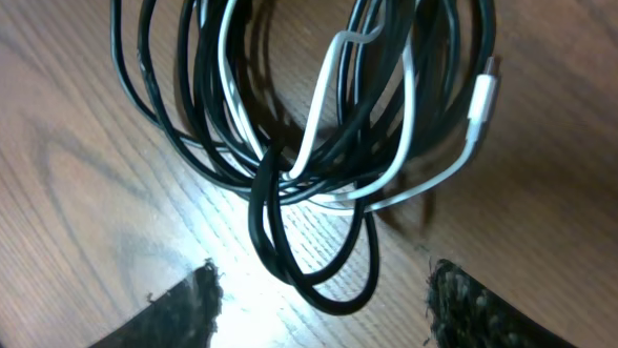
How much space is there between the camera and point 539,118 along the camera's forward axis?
5.12 inches

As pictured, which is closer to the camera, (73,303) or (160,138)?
(160,138)

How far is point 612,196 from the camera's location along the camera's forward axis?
12.5 cm

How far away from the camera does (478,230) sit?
0.465 ft

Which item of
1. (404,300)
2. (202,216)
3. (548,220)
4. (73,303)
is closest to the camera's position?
(548,220)

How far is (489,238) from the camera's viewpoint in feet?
0.46

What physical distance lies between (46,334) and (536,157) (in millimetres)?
329

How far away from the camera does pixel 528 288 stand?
0.14m

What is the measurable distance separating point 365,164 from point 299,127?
44 millimetres

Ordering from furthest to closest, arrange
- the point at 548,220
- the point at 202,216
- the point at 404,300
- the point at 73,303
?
the point at 73,303
the point at 202,216
the point at 404,300
the point at 548,220

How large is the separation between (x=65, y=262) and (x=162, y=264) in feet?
0.28

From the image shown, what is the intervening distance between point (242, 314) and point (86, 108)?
156 mm

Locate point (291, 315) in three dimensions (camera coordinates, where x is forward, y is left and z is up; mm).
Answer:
(178, 9, -74)

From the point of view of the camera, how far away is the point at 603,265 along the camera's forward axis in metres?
0.13

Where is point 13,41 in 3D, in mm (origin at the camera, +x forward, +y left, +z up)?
(225, 193, 87)

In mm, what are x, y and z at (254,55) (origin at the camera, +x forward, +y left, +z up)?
(167, 26, 58)

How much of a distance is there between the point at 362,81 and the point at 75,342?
263 millimetres

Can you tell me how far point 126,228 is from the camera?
0.690ft

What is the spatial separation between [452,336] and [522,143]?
0.09 meters

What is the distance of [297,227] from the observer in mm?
169

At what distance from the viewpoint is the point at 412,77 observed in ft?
0.42

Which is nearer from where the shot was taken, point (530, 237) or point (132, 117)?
point (530, 237)

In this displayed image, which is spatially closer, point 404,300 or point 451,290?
point 451,290
